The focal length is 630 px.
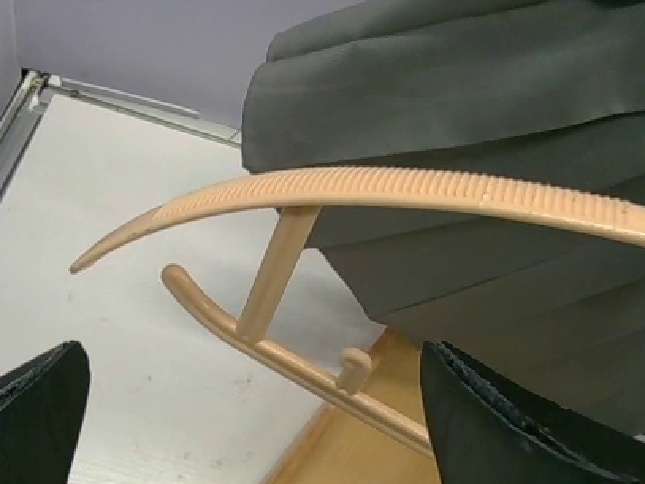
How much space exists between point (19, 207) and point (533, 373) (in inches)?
21.04

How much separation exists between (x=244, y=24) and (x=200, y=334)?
326 millimetres

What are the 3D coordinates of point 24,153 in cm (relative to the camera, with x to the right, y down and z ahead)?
(-32.5, -9.7, 66.4)

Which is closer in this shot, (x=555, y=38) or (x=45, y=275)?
(x=555, y=38)

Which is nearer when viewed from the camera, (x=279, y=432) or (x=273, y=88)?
(x=273, y=88)

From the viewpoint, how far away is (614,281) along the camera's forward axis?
0.46m

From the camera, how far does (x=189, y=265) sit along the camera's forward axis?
648 millimetres

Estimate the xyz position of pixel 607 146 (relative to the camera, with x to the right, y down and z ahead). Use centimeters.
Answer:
(15.7, -5.2, 35.9)

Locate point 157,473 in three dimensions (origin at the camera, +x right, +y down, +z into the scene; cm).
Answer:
(-14.5, 20.4, 52.7)

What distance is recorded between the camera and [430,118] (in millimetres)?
350

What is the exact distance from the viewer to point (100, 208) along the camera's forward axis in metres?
0.65

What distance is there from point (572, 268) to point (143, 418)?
1.249 feet

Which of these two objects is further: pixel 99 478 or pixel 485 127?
pixel 99 478

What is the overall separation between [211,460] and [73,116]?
42.3cm

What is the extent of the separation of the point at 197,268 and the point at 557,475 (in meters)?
0.59

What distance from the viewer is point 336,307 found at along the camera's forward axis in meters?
0.68

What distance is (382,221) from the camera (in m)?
0.45

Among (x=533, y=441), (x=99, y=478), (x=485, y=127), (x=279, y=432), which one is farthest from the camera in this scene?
(x=279, y=432)

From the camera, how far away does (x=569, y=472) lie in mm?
76

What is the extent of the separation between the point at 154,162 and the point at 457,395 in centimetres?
63.6

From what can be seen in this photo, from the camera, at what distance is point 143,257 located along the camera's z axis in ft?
2.09

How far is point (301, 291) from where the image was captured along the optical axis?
2.210ft

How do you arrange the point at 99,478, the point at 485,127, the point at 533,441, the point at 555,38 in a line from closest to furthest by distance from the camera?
1. the point at 533,441
2. the point at 555,38
3. the point at 485,127
4. the point at 99,478
